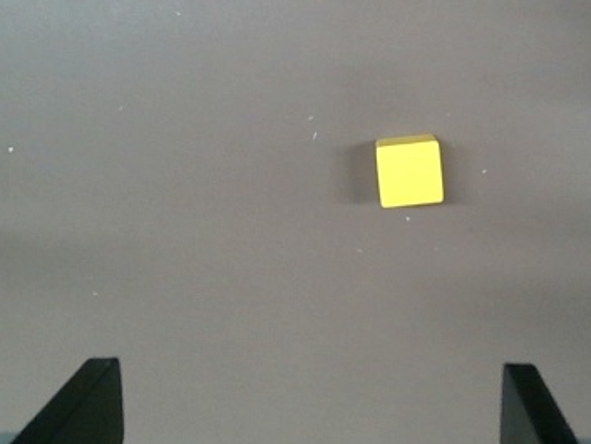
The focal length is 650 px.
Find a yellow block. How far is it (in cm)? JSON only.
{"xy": [407, 161], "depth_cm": 50.8}
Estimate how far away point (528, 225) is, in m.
0.565
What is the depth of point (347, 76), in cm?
55.0
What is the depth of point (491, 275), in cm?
57.2
